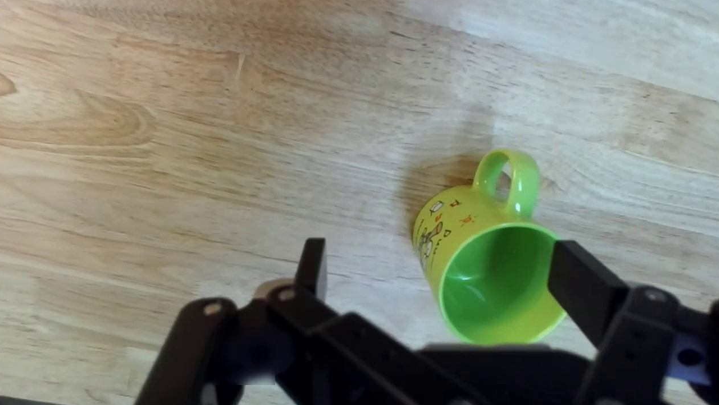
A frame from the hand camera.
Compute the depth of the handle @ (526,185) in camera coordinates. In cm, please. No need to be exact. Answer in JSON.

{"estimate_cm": 25}

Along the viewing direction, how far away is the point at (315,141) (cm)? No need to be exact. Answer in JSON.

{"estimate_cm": 31}

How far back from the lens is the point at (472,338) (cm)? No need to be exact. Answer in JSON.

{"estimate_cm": 26}

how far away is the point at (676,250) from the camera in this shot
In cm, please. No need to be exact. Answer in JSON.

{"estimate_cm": 35}

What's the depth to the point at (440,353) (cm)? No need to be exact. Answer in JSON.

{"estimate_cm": 10}

